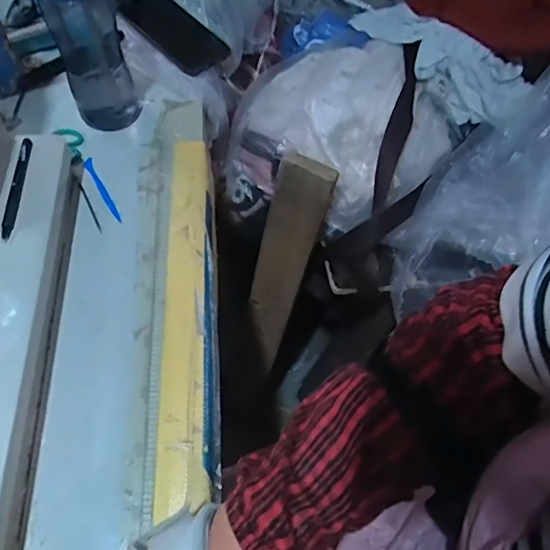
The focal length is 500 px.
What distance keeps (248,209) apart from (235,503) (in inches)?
19.84

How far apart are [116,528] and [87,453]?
66 millimetres

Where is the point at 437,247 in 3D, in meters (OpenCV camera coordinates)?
(0.226, -0.038, 0.693)

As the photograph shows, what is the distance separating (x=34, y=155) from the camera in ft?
1.700

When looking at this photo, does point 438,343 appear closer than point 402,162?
Yes

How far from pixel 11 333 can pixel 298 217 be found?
1.282 feet

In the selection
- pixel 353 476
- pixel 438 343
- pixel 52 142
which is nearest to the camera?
pixel 353 476

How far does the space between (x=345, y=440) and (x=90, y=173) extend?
0.436 metres

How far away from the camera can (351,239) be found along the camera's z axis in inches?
27.92

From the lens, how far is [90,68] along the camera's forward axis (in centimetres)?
56.1

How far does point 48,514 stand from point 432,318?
341mm

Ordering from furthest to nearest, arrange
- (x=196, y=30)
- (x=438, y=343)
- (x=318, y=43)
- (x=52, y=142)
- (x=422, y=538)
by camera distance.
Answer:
1. (x=318, y=43)
2. (x=196, y=30)
3. (x=52, y=142)
4. (x=422, y=538)
5. (x=438, y=343)

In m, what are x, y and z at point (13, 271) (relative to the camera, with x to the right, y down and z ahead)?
(-0.235, -0.003, 0.448)

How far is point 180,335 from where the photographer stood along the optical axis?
0.480 meters

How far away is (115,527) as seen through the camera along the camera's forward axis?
0.401 meters

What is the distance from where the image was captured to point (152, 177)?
0.580 meters

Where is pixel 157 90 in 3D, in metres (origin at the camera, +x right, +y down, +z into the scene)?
(-0.157, -0.246, 0.664)

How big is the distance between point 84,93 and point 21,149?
11.8cm

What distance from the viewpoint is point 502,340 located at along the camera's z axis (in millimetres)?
296

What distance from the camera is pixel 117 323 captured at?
494 millimetres

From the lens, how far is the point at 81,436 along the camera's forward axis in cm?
43.0

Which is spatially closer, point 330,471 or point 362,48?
point 330,471

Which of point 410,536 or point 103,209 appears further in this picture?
point 103,209
